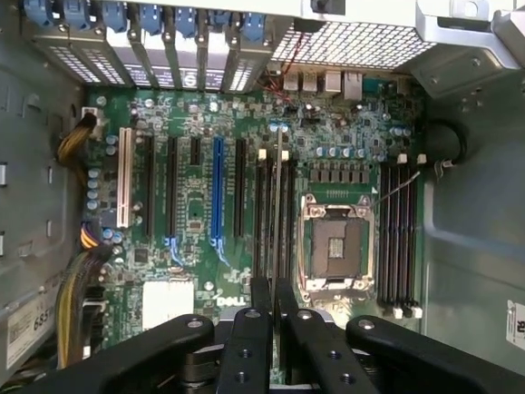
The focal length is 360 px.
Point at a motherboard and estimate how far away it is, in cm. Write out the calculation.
Position in the image: (217, 192)
Opposite edges: (83, 218), (417, 205)
Size in pixels = sqrt((417 - 83)^2 + (218 - 205)^2) = 334 px
Physical size ≈ 31.6 cm
Depth = focal length * physical size / size in pixels = 360 * 31.6 / 334 = 34.1 cm
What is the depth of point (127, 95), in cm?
32.2
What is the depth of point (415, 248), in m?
0.353
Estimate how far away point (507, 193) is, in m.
0.261
